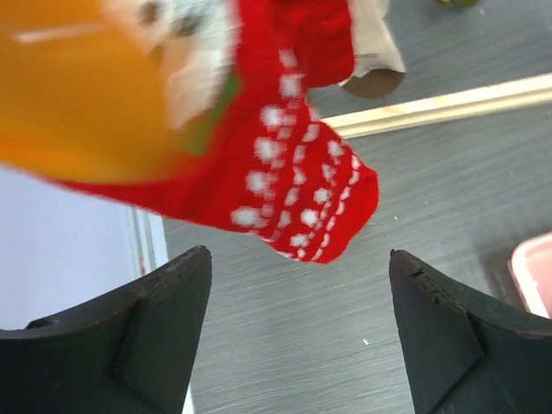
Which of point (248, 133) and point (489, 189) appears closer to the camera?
point (248, 133)

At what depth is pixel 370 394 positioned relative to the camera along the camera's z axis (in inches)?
14.85

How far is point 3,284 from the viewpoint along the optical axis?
0.388 metres

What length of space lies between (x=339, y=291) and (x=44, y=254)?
335 millimetres

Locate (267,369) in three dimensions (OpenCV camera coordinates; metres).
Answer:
(-0.008, 0.184, 0.422)

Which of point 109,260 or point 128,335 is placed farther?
point 109,260

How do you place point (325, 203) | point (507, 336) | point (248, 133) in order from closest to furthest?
point (507, 336), point (248, 133), point (325, 203)

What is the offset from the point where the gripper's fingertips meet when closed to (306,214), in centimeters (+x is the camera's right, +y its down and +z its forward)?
(0.8, -1.5, 6.4)

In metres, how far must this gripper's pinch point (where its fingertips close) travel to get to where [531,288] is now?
0.236

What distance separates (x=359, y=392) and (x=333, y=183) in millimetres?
267

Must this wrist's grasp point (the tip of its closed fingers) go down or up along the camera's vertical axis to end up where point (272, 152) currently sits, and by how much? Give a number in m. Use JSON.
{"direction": "up", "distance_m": 0.043}

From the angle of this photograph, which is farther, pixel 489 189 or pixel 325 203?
pixel 489 189

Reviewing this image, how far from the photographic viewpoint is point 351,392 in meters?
0.384

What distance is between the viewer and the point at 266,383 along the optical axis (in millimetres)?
419

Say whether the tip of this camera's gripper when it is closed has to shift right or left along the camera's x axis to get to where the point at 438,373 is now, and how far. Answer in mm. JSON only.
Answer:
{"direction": "right", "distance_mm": 32}

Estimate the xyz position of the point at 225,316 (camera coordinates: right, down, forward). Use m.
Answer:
(-0.060, 0.133, 0.455)

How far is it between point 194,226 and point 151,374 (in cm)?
41.2

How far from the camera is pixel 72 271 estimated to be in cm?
46.3

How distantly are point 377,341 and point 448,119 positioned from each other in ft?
0.844

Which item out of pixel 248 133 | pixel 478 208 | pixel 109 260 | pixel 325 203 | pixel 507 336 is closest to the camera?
pixel 507 336

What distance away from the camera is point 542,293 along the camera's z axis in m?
0.336

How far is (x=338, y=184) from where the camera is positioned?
22.9cm

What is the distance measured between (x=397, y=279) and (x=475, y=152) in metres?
0.324

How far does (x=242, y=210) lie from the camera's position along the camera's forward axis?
0.558 feet

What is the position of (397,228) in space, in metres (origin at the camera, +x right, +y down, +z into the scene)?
(0.135, 0.023, 0.405)

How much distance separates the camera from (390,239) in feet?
1.328

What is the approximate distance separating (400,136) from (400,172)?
0.145 ft
